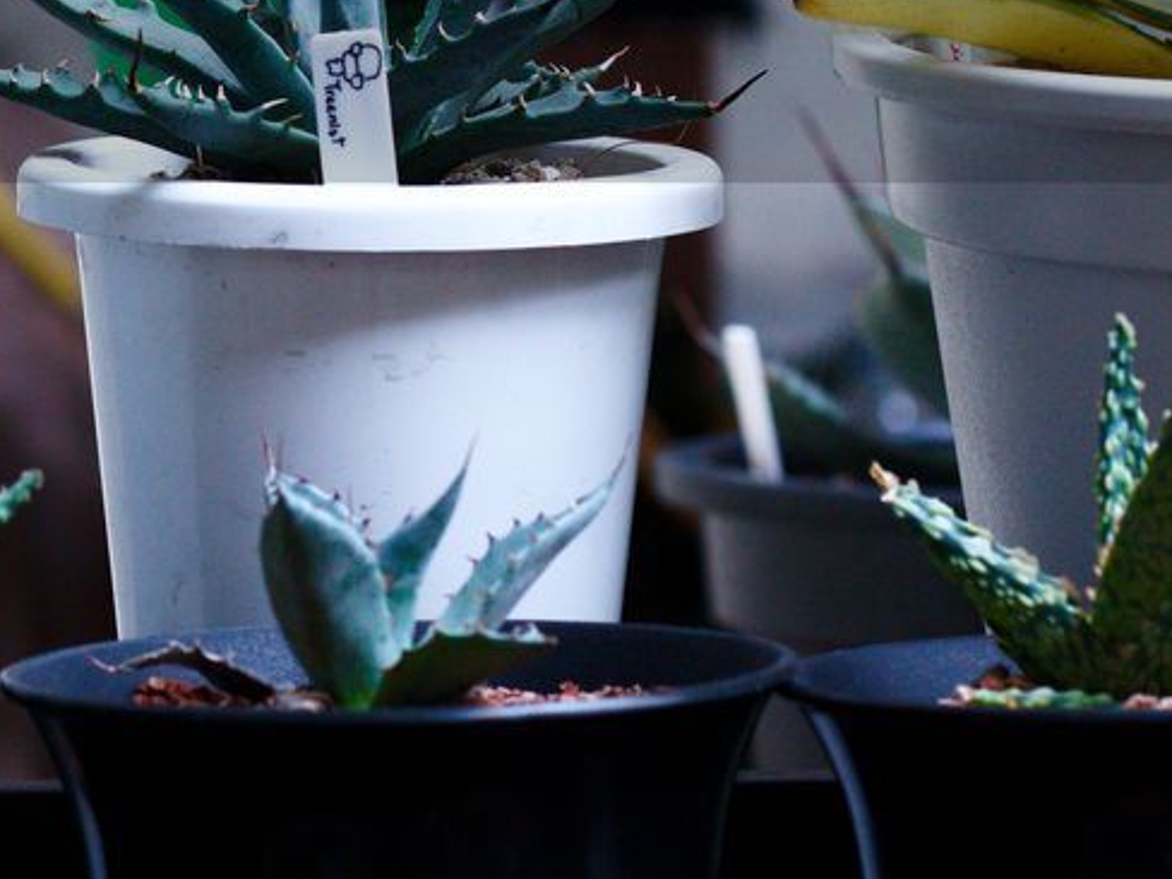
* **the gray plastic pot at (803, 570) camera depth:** 131 centimetres.
